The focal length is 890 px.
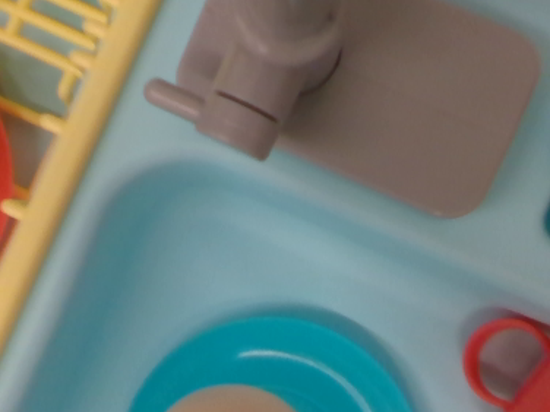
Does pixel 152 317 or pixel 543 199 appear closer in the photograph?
pixel 543 199

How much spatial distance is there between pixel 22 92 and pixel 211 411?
6.78 inches

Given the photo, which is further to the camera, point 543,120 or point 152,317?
point 152,317

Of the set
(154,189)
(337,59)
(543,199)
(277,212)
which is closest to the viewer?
(337,59)

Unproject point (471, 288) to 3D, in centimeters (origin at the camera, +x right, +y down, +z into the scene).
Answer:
(5.9, 2.5, 27.3)

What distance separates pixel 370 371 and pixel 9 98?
5.88 inches

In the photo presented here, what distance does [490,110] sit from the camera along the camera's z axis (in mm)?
221

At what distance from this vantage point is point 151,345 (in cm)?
29.8

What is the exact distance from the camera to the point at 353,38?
22.0 centimetres

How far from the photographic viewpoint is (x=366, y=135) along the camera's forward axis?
0.727 feet

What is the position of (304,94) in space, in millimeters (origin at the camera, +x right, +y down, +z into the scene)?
(7, -28, 220)

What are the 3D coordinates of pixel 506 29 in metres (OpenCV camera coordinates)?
(0.056, -0.043, 0.222)

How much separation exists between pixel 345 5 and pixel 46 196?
0.300 ft

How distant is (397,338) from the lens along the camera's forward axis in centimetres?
29.7

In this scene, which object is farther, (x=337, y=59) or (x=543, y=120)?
(x=543, y=120)

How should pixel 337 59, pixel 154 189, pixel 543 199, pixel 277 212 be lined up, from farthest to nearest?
pixel 277 212 → pixel 154 189 → pixel 543 199 → pixel 337 59

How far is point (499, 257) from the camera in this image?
9.33 inches

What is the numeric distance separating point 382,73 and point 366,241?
0.218 ft

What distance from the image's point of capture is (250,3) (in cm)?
17.2

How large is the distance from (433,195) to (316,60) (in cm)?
5.5

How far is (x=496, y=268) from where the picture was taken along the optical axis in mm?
238

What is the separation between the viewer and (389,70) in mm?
221

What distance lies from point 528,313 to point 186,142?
11.7 centimetres
